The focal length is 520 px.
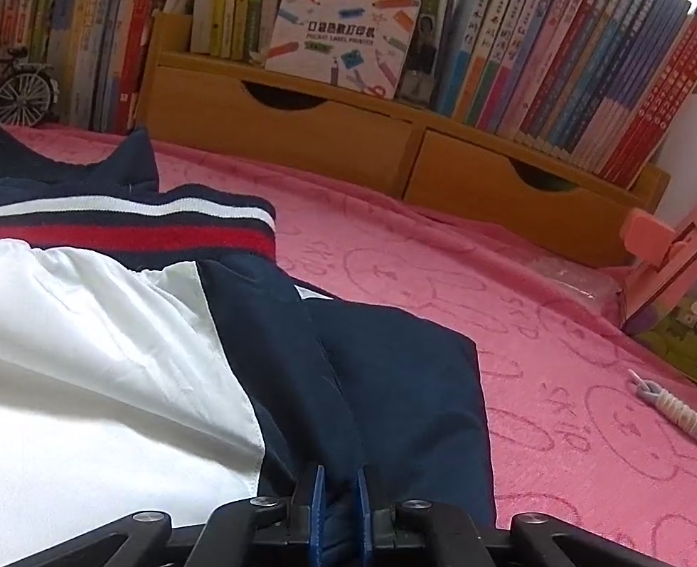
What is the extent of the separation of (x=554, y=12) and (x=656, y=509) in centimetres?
42.1

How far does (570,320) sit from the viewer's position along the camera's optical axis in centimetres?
35.8

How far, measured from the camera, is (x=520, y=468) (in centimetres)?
20.6

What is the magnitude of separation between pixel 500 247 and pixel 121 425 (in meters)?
0.366

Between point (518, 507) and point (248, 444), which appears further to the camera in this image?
point (518, 507)

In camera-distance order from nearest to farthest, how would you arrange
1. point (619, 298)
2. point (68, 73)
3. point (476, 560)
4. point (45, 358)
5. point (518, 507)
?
point (476, 560), point (45, 358), point (518, 507), point (619, 298), point (68, 73)

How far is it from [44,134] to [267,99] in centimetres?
20.7

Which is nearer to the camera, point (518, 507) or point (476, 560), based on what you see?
point (476, 560)

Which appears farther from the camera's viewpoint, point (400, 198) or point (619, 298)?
point (400, 198)

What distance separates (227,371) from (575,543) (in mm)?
108

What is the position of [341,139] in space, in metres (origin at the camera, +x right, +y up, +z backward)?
(-0.006, 0.125, -0.453)

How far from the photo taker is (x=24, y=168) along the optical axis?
0.308m

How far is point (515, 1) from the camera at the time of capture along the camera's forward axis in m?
0.416

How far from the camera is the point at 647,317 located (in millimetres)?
349

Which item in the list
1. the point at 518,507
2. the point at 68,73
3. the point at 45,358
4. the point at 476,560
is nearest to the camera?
the point at 476,560

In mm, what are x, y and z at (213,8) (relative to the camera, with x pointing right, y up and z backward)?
(-130, 276, -468)

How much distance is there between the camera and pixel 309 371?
0.499ft

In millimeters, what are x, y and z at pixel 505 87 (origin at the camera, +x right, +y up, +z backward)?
(142, 183, -453)

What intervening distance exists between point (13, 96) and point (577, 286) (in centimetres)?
54.6

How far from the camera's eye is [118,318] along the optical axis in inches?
6.09

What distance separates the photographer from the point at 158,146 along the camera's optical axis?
436 millimetres

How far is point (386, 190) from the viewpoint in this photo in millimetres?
469

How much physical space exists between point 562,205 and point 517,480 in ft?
1.096
